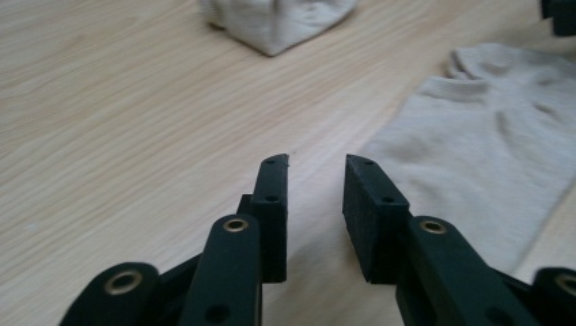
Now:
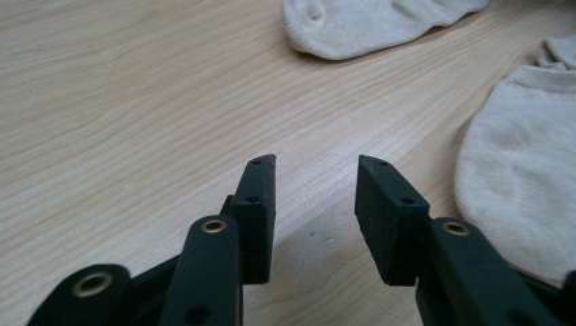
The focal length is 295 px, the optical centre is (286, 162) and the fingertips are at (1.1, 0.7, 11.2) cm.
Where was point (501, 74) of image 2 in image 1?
[415, 85]
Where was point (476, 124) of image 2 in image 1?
[371, 141]
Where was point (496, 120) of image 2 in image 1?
[392, 135]
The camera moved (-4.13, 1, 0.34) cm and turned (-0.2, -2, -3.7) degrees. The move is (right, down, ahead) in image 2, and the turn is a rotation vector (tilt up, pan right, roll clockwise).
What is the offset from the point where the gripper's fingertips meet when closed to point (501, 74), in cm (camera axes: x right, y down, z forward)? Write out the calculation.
Match in image 1: (415, 85)
Lens distortion: small
Corrected for the turn = (415, 85) rotated by (0.2, 2, 3.7) degrees = (432, 92)
Disparity in x = 432 − 501 = -69 px
Pixels from centre = 432 − 286 = 146 px
Depth = (focal length × move right − pixels from centre × move ahead) / disparity = (295 × (-4.13) − 146 × 0.34) / (-69) = (-1218.35 − 49.64) / (-69) = -1267.99 / (-69) = 18.4 cm
Right of the camera ≈ 13.6 cm
Down from the camera ≈ -5.6 cm
From the fingertips = (right, down, depth) − fingertips = (13.6, -5.6, 18.4) − (1.1, 0.7, 11.2) = (12.5, -6.3, 7.2) cm
Would the fingertips close on that exact spot? no
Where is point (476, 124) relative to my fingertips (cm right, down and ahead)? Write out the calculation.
Match in image 1: (371, 141)
Lens distortion: small
Corrected for the turn = (371, 141) rotated by (0.2, 2, 3.7) degrees = (384, 146)
Disparity in x = 384 − 476 = -92 px
Pixels from centre = 384 − 286 = 98 px
Depth = (focal length × move right − pixels from centre × move ahead) / disparity = (295 × (-4.13) − 98 × 0.34) / (-92) = (-1218.35 − 33.32) / (-92) = -1251.67 / (-92) = 13.6 cm
Right of the camera = (x − centre x) × depth / focal length = (476 − 286) × 13.6 / 295 = 8.8 cm
Down from the camera = (y − centre y) × depth / focal length = (124 − 162) × 13.6 / 295 = -1.8 cm
From the fingertips = (right, down, depth) − fingertips = (8.8, -1.8, 13.6) − (1.1, 0.7, 11.2) = (7.7, -2.5, 2.4) cm
Would the fingertips close on that exact spot? no
